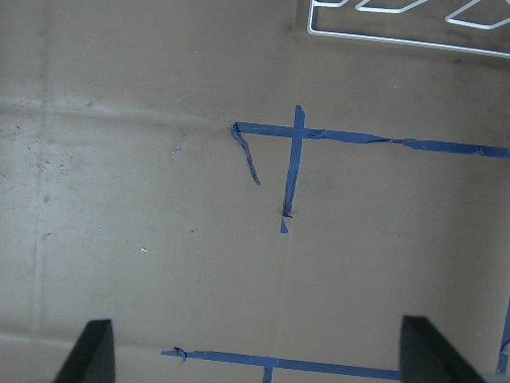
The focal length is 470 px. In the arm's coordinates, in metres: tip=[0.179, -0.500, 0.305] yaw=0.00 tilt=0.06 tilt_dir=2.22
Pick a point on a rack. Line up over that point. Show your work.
Rack: at (420, 9)
Where the gripper would land: (242, 203)
Gap right in the image ≈ 0.171 m
Gap up in the image ≈ 0.184 m
Image right, in the arm's axes = (cos(yaw), sin(yaw)) = (cos(0.00), sin(0.00)) = (1.000, 0.000)
Image up, in the arm's axes = (-sin(yaw), cos(yaw)) = (0.000, 1.000)
Move = gap right × image right + gap up × image up = 0.171 × (1.000, 0.000) + 0.184 × (0.000, 1.000) = (0.171, 0.184) m
Target = tip + move = (0.179, -0.500) + (0.171, 0.184) = (0.350, -0.316) m
Length of the move = √(0.171² + 0.184²) = 0.251 m
Lined up before the move (within 0.02 m)? 0.251 ≥ 0.02, so no
